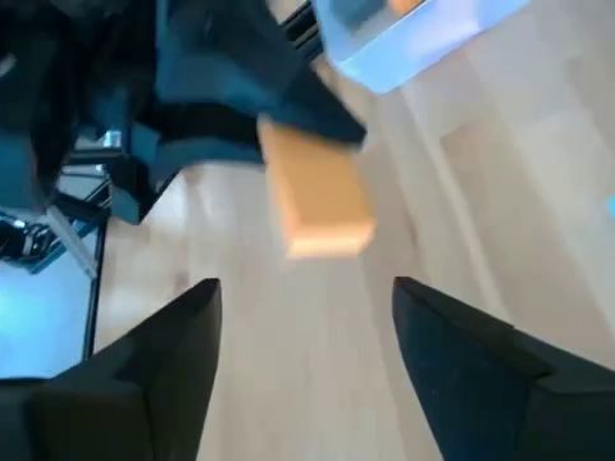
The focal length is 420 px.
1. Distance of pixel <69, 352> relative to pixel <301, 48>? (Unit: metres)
approx. 0.577 metres
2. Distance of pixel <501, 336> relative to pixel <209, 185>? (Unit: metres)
approx. 0.511 metres
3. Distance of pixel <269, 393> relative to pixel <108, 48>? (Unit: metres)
approx. 0.318 metres
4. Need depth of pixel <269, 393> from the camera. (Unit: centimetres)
approx. 37.9 centimetres
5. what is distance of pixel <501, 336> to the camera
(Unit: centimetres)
approx. 7.7 centimetres
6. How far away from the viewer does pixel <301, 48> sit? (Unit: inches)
approx. 19.6 inches
